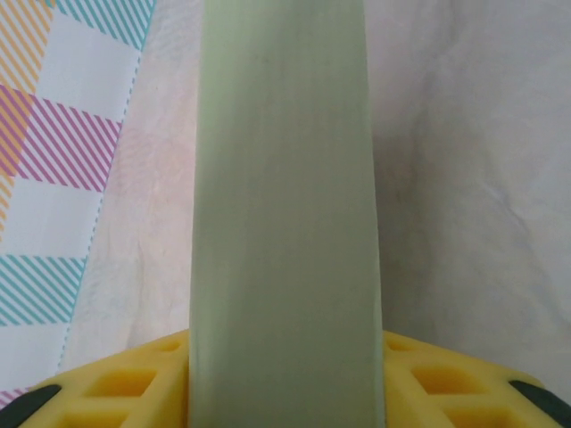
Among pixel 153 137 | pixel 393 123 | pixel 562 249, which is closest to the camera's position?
pixel 562 249

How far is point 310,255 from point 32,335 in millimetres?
486

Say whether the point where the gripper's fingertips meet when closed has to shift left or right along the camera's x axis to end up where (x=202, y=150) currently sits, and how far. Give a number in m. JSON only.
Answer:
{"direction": "left", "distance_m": 0.018}

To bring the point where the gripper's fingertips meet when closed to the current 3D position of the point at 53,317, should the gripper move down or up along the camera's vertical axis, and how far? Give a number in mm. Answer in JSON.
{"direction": "down", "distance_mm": 93}

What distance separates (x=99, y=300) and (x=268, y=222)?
0.351 m

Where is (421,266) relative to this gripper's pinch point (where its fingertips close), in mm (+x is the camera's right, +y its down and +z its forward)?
(54, -15, 44)

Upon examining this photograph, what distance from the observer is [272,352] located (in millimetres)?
68

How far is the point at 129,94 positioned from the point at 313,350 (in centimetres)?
42.8

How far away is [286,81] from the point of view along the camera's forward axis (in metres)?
0.077

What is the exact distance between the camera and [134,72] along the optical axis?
16.17 inches

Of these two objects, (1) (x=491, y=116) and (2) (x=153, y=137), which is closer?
(1) (x=491, y=116)

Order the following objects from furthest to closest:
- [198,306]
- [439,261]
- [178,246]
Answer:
[178,246]
[439,261]
[198,306]

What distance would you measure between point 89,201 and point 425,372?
0.438m

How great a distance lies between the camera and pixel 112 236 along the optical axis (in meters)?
0.358

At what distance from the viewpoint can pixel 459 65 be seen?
0.137m

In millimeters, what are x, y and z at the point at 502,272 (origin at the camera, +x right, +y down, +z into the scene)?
(75, 19, 117)

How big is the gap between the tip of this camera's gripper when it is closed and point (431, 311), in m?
0.068

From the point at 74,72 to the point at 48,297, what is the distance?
0.868 ft

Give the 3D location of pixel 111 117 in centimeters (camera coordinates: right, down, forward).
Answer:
(-19.8, -11.5, 41.0)

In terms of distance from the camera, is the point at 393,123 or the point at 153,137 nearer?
the point at 393,123

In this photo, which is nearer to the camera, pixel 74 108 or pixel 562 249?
pixel 562 249

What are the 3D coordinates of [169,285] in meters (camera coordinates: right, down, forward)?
(-0.084, 0.054, 0.266)

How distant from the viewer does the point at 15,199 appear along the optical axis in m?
0.372

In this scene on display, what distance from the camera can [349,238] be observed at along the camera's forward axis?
0.235 ft

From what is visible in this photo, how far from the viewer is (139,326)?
291 millimetres

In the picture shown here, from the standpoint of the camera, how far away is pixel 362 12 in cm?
8.0
